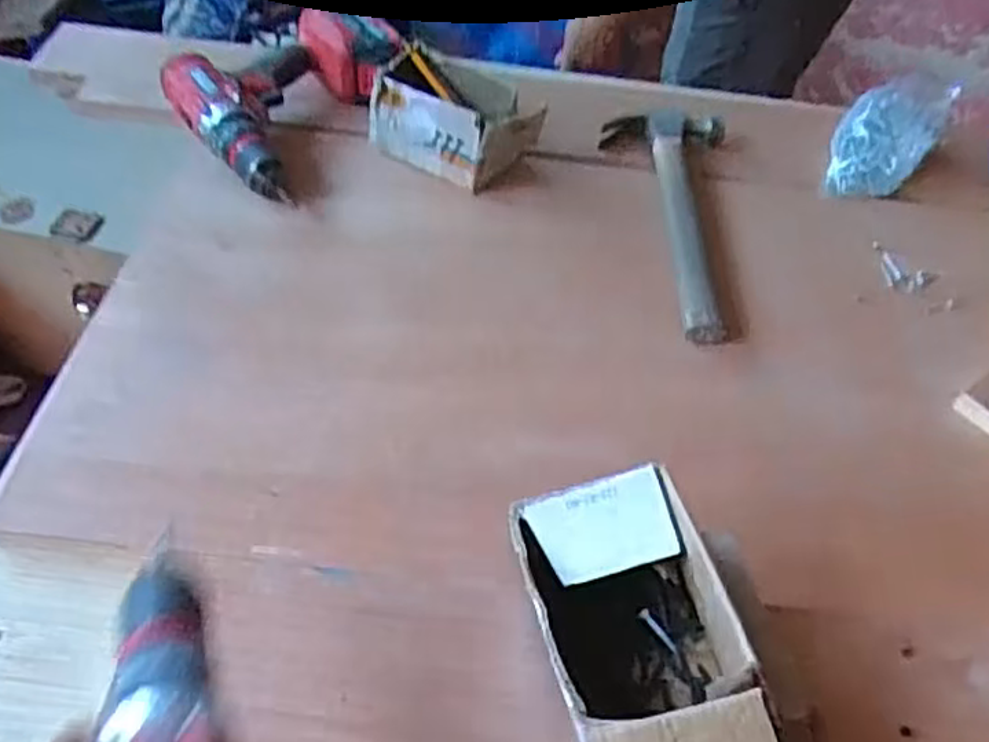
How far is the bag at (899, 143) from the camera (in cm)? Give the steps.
Opposite edges: (917, 74), (855, 197)
Real span ~ 14.1 cm
Span in the image = sqrt((917 - 855)**2 + (197 - 74)**2) = 138 px
Focal length ~ 870 px
Distance = focal length * real span / span in the image = 870 * 14.1 / 138 = 88.9 cm
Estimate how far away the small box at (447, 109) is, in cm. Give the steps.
Opposite edges: (375, 78), (532, 147)
Real span ~ 16.2 cm
Span in the image = sqrt((532 - 375)**2 + (147 - 78)**2) = 171 px
Distance = focal length * real span / span in the image = 870 * 16.2 / 171 = 82.4 cm
